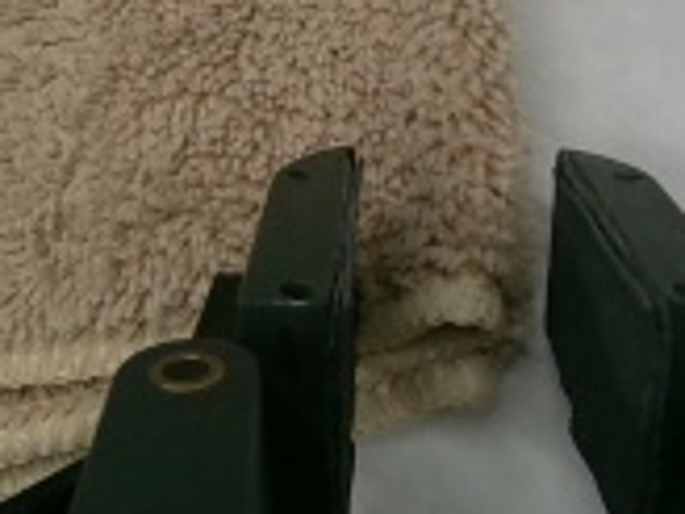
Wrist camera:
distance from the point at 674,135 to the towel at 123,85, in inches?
3.1 in

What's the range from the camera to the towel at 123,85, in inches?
5.1 in

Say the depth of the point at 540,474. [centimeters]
12.0 cm

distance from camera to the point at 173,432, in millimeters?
65 mm

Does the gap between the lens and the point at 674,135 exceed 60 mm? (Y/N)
Y

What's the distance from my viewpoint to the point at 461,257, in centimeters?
9.8 cm

